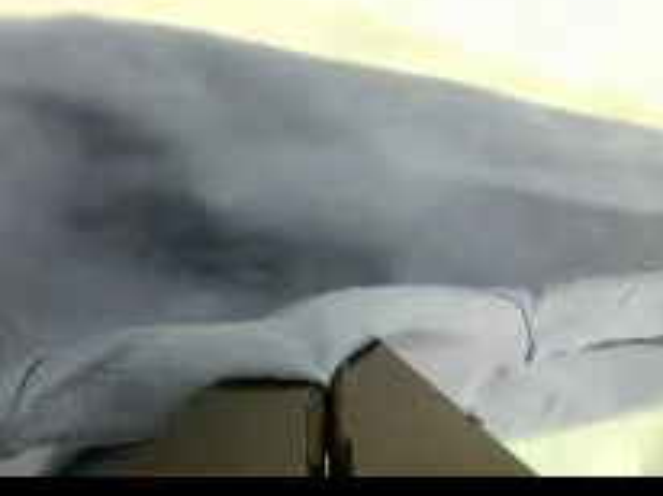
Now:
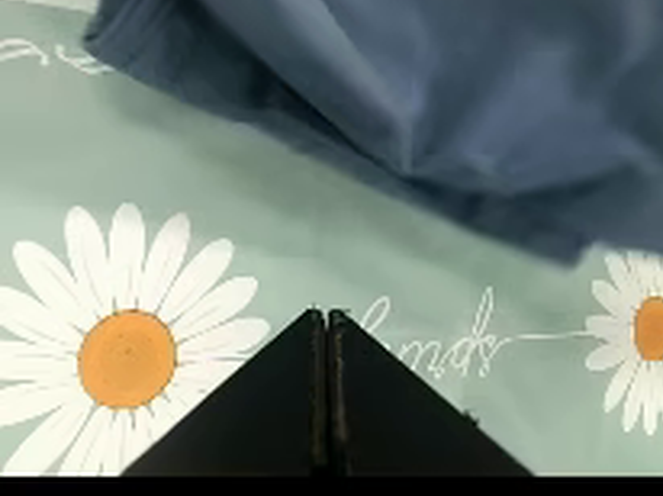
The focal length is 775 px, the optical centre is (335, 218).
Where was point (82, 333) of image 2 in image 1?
out of view
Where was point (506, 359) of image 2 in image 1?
out of view
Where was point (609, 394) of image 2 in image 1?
out of view
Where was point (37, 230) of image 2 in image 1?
out of view
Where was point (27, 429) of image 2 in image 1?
out of view
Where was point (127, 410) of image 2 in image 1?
out of view
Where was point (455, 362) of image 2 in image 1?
out of view
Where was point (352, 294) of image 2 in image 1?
out of view
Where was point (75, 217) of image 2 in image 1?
out of view
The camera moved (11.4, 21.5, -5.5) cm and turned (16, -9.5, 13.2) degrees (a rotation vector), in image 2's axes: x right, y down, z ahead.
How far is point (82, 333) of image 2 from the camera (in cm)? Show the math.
In image 1: out of view, so can't triangulate
Depth by eye ~ 29.1 cm
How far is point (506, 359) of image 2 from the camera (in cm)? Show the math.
In image 1: out of view, so can't triangulate
Depth by eye ~ 40.1 cm
